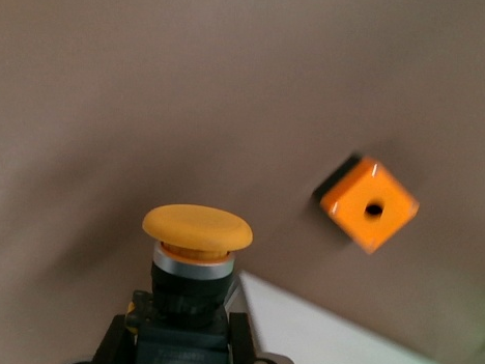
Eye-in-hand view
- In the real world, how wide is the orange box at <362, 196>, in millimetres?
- about 96 millimetres
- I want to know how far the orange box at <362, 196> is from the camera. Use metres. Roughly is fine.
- about 0.44 metres
